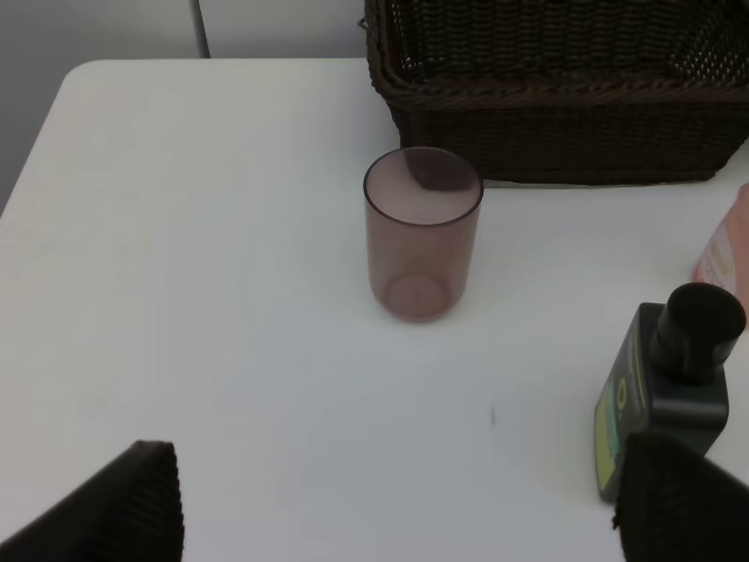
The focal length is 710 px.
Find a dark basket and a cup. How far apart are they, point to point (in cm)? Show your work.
Dark basket: at (562, 95), depth ≈ 45.8 cm
Cup: at (421, 232), depth ≈ 39.3 cm
Offset across the image ≈ 13.2 cm
Depth offset = 45.8 - 39.3 = 6.5 cm
Distance = √(offset across the image² + depth offset²) = √(13.2² + 6.5²) = 14.7 cm
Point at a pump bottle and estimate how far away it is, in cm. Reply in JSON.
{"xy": [673, 388], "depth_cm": 31.0}
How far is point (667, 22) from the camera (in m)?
0.60
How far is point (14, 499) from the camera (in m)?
0.39
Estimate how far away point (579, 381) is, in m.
0.44
